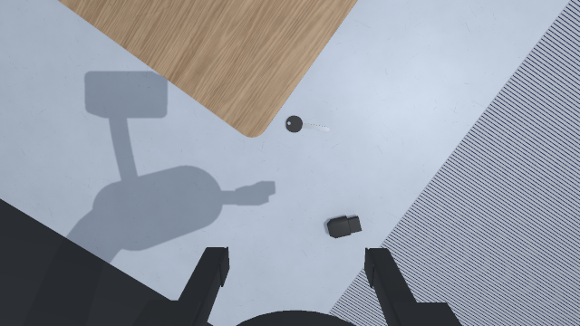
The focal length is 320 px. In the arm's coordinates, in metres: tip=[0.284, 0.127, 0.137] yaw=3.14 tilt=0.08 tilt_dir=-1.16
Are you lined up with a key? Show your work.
Key: pixel (299, 124)
Going straight down, the gripper lands at: (301, 176)
Gap right in the picture ~ -0.003 m
Gap up in the picture ~ 0.062 m
Picture right, in the arm's axes = (cos(yaw), sin(yaw)) = (cos(3.14), sin(3.14)) = (-1.000, 0.002)
Picture up, in the arm's axes = (-sin(yaw), cos(yaw)) = (-0.002, -1.000)
Move = gap right * picture right + gap up * picture up = -0.003 * (-1.000, 0.002) + 0.062 * (-0.002, -1.000) = (0.003, -0.062) m
Goal = tip + move = (0.284, 0.127) + (0.003, -0.062) = (0.287, 0.065) m
Distance to move = sqrt(0.003**2 + (-0.062)**2) = 0.062 m
Lined up (within 0.02 m)? 0.062 >= 0.02, so no
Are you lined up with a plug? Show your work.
Plug: pixel (343, 226)
Going straight down, the gripper lands at: (301, 176)
Gap right in the picture ~ 0.050 m
Gap up in the picture ~ -0.059 m
Picture right, in the arm's axes = (cos(yaw), sin(yaw)) = (cos(3.14), sin(3.14)) = (-1.000, 0.002)
Picture up, in the arm's axes = (-sin(yaw), cos(yaw)) = (-0.002, -1.000)
Move = gap right * picture right + gap up * picture up = 0.050 * (-1.000, 0.002) + (-0.059) * (-0.002, -1.000) = (-0.050, 0.059) m
Goal = tip + move = (0.284, 0.127) + (-0.050, 0.059) = (0.234, 0.186) m
Distance to move = sqrt((-0.050)**2 + 0.059**2) = 0.077 m
Lined up (within 0.02 m)? 0.077 >= 0.02, so no
